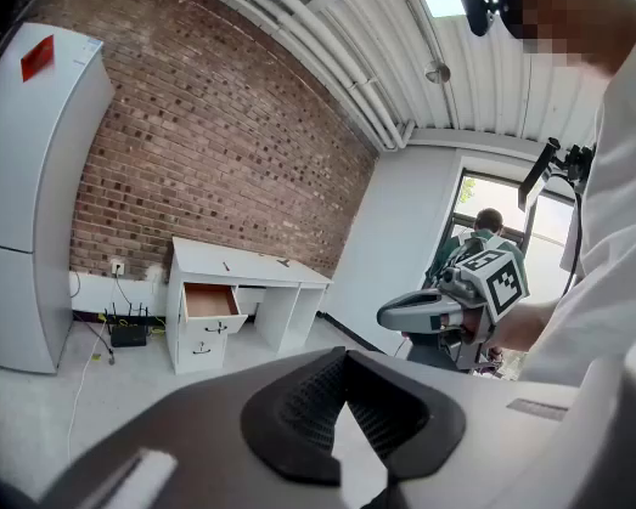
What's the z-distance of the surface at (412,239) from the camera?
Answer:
Looks like 1.96 meters.
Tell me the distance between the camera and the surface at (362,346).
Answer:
I'd say 2.16 meters.
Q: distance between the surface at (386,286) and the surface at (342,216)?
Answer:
My estimate is 1.06 meters.
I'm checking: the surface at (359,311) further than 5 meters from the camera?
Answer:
No
